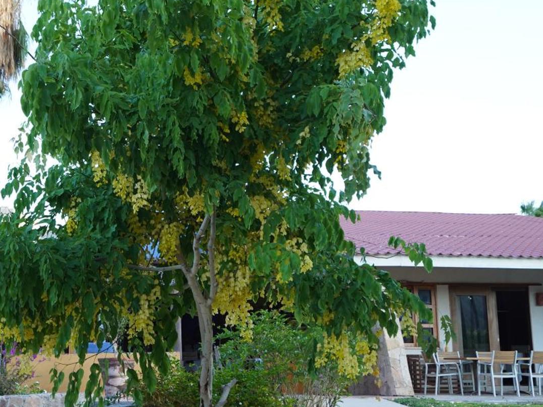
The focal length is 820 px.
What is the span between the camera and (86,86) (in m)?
4.14

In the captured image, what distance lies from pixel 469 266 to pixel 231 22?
36.1 feet

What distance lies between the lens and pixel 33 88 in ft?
13.1

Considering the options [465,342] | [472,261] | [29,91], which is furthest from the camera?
[465,342]

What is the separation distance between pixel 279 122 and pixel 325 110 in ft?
2.14

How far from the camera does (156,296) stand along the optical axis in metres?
5.23

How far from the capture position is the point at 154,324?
5491 millimetres

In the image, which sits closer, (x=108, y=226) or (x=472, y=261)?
(x=108, y=226)

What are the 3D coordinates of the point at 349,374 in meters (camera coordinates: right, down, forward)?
(0.48, 1.05, 5.17)

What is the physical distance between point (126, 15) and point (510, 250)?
1186cm

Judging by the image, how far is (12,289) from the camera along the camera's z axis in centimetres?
445

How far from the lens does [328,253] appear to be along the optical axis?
510cm

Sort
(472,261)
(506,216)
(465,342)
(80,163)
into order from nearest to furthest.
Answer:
(80,163)
(472,261)
(465,342)
(506,216)

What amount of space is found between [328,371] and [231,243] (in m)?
4.26

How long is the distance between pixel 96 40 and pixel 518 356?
13.1 metres

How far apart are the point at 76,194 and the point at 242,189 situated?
1.40 m

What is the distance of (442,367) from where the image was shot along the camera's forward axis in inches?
619

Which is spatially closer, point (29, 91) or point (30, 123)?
point (29, 91)

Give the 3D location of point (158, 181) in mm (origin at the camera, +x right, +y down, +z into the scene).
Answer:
(-623, -124, 4524)

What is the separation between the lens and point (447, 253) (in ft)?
46.8

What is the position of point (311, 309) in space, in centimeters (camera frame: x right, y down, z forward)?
(24, 64, 504)

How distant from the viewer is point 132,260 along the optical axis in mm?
5233

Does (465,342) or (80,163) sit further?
(465,342)
